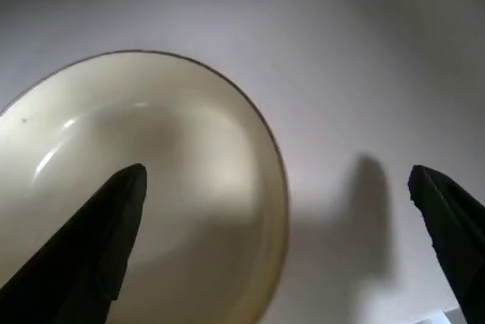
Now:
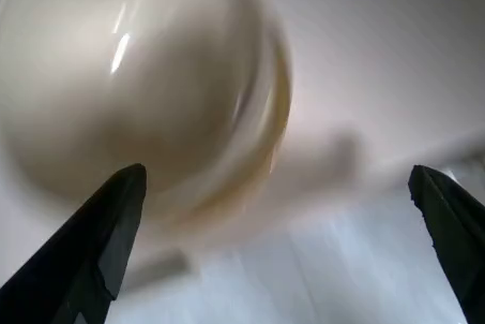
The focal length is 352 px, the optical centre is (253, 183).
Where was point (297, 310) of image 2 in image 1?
out of view
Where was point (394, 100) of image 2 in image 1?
[413, 229]
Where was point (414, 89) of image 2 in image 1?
hidden
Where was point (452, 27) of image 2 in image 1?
[476, 147]
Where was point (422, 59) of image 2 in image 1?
hidden
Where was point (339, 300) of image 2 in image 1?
out of view
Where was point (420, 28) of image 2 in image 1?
[438, 144]
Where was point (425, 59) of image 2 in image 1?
hidden
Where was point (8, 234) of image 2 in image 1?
out of view
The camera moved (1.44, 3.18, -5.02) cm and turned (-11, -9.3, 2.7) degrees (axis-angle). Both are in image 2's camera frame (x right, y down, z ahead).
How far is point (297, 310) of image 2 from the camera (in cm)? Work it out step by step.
In image 1: out of view, so can't triangulate
Depth by eye ≈ 59.1 cm
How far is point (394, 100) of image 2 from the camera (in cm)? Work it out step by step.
In image 1: (413, 229)
Lens distortion: small
Without the rotation = (413, 229) rotated by (11, 9.3, -2.7) degrees = (488, 152)
Parallax in x = 488 - 394 = 94 px
Pixels from centre = 488 - 253 = 235 px
Depth = (focal length × move right - pixels from centre × move ahead) / parallax = (352 × 1.44 - 235 × (-5.02)) / 94 = (506.88 - (-1179.7)) / 94 = 1686.58 / 94 = 17.9 cm
